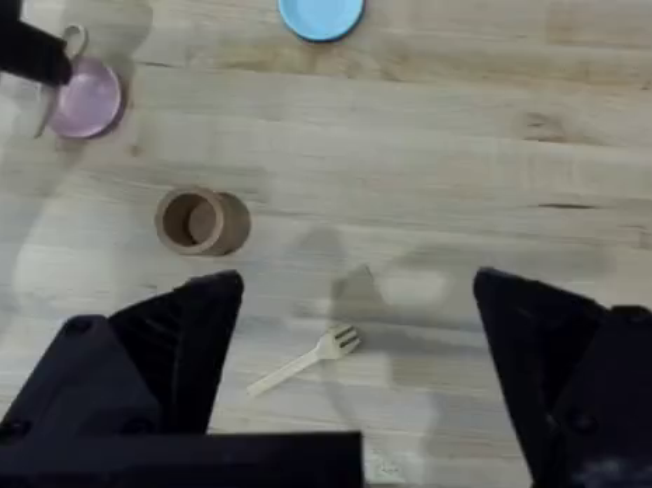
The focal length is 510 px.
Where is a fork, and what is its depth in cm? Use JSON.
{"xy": [304, 361], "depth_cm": 46.7}
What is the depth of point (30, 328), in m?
0.482
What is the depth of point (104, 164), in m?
0.487
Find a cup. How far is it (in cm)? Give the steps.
Position in the image: (197, 220)
Edge pixels: (154, 222), (250, 222)
Span in pixels = 250 − 154 = 96 px
Actual span ≈ 8.1 cm
Depth = focal length × actual span ÷ span in pixels = 510 × 8.1 ÷ 96 = 43.0 cm
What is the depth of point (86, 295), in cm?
48.1
